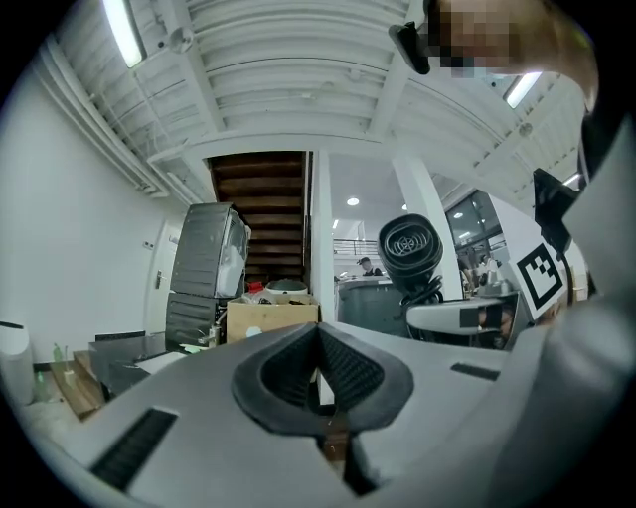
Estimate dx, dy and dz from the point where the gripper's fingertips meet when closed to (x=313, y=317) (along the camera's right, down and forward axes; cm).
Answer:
(-3.3, 30.7, 66.8)

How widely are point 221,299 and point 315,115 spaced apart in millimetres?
1962

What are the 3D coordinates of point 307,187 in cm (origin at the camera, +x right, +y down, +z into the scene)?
(-14.0, -85.0, 189.0)

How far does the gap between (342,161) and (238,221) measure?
109.87 inches

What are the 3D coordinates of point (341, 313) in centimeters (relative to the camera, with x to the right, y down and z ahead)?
(20.0, 53.5, 122.8)

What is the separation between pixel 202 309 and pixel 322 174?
1562 millimetres

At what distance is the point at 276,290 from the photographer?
1.67 meters

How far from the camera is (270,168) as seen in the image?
1.67 metres

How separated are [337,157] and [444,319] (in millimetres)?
3602

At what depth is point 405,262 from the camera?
0.14 metres

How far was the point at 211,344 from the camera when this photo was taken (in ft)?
2.06

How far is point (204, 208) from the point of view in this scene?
1.18 meters

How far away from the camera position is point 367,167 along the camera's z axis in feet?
10.64

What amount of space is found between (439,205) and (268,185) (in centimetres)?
189.9

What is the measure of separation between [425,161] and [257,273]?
3.23m

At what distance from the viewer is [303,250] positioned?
2.46 meters

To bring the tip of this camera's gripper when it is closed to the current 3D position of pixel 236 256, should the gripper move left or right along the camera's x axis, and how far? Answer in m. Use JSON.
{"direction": "left", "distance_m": 0.764}

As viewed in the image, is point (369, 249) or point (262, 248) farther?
point (369, 249)

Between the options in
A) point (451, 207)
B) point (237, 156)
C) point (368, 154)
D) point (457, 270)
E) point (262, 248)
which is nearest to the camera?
point (457, 270)

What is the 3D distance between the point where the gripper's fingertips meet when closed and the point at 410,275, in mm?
101

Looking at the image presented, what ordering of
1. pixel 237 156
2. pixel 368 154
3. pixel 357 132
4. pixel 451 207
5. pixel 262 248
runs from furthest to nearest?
1. pixel 451 207
2. pixel 262 248
3. pixel 237 156
4. pixel 368 154
5. pixel 357 132

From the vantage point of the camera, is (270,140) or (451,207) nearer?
(270,140)

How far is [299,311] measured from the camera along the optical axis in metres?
0.77

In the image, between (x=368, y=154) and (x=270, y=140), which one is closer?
(x=270, y=140)

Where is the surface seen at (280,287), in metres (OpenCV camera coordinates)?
(-0.436, 0.423, 1.694)

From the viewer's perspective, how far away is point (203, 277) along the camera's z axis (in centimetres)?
101.7

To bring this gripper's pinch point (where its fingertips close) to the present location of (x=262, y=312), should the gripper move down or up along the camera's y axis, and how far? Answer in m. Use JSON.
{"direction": "down", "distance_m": 0.277}
